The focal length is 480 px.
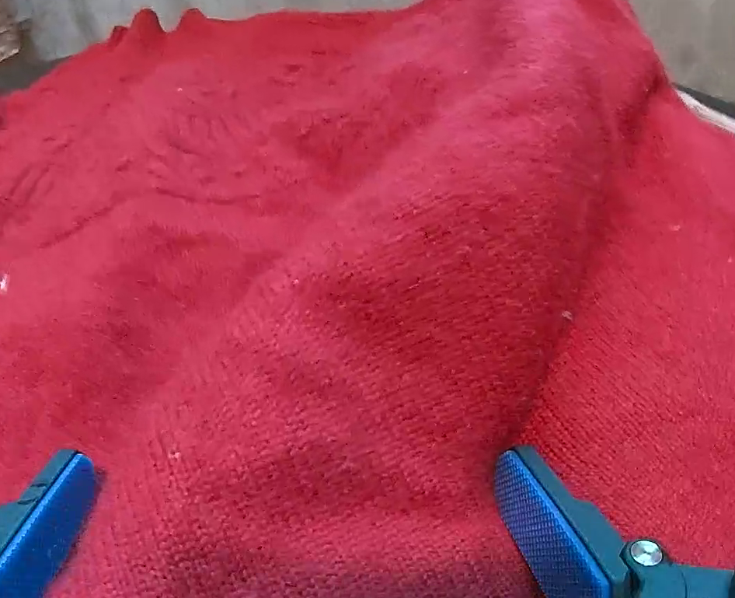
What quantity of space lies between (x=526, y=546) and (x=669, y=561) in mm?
33

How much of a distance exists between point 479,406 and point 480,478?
17 mm

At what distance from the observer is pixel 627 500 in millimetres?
96

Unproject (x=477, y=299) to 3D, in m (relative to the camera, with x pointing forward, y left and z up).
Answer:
(0.108, -0.025, 0.000)

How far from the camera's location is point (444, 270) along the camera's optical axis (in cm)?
10.7

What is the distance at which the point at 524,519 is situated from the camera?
91mm

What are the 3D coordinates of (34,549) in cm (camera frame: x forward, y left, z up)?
(6.5, 6.0, -4.8)

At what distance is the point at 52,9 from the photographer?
0.52 metres

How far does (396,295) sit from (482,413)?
1.31 inches

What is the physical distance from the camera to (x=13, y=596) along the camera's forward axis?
0.178 ft

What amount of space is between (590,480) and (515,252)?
57 mm

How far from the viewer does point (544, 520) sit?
8.4 cm

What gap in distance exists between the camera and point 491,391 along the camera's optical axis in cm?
10.8

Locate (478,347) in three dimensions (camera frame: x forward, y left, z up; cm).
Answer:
(10.7, -2.5, -1.1)

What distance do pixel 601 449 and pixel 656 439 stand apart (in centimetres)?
1.7

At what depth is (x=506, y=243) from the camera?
111 mm

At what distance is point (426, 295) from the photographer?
10.5 cm
